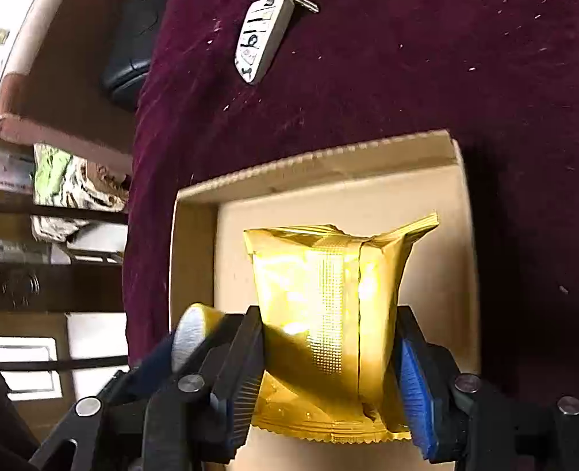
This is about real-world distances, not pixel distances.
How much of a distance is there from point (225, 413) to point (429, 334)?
12.8cm

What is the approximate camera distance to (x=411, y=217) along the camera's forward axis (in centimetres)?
18.0

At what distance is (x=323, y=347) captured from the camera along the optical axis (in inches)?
3.97

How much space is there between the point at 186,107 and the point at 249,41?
0.094 m

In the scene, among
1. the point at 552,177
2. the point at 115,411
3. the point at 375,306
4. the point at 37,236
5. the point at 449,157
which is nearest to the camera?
the point at 115,411

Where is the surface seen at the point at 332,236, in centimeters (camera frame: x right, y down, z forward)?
(1.3, 0.0, 11.1)

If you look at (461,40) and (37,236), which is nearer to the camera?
(461,40)

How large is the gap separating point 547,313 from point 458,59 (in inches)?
5.81

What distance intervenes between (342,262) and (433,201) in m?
0.099

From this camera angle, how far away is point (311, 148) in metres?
0.223

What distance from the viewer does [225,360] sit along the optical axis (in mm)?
90

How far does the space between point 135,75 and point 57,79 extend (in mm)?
310

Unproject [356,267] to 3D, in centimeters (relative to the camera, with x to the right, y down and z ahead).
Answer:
(1.9, 0.9, 9.7)

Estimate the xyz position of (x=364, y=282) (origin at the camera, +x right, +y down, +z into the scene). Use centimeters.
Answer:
(2.1, 1.3, 9.6)

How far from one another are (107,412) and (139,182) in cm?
31.4

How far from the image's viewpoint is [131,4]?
1086mm

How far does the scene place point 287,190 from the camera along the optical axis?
0.226 meters

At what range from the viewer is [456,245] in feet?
0.535

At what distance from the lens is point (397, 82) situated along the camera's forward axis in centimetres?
19.1

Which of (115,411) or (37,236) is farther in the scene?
(37,236)

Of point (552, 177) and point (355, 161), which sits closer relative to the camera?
point (552, 177)

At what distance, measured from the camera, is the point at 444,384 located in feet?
0.246

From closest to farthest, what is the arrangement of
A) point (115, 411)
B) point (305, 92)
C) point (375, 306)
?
point (115, 411), point (375, 306), point (305, 92)
